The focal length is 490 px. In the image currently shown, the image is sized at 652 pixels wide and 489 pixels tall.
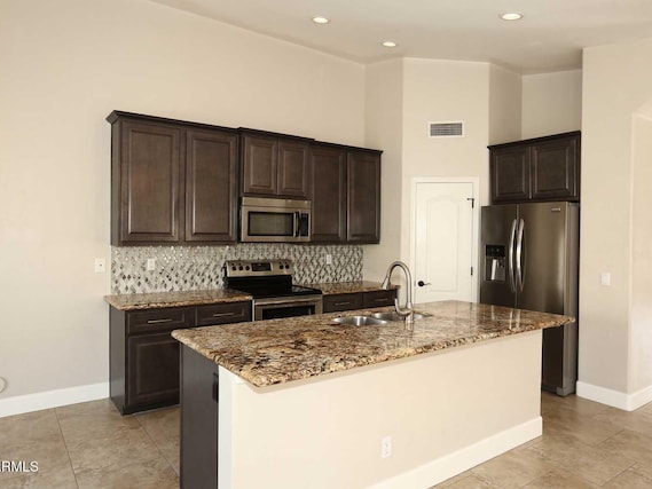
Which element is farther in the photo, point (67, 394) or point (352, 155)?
point (352, 155)

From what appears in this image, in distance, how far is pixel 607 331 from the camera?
174 inches

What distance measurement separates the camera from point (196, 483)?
2479 mm

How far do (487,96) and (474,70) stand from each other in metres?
0.32

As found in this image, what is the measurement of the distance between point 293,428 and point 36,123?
3.26m

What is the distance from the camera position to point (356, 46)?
514 cm

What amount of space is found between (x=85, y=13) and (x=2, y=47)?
718mm

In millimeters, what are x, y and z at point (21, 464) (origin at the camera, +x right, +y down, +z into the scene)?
(-1904, 1373, 3015)

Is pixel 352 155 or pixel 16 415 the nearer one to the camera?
pixel 16 415

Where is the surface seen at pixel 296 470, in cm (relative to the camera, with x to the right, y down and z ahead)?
(-14, 108, 231)

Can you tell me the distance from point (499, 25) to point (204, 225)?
125 inches

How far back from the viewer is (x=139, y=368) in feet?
12.5

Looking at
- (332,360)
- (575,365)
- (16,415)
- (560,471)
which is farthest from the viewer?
(575,365)

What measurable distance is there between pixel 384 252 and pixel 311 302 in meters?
1.34

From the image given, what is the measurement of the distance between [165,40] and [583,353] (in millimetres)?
4833

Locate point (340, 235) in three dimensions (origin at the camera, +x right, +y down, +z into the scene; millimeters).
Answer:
(162, -101, 5338)

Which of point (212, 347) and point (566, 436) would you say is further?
point (566, 436)

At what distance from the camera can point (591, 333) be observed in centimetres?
451

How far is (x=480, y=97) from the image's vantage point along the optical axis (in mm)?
5374

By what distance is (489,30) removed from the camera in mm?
4454

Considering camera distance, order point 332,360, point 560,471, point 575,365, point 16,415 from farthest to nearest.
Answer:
point 575,365
point 16,415
point 560,471
point 332,360

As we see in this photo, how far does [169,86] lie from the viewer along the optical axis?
14.7 feet

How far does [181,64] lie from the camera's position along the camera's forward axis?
178 inches
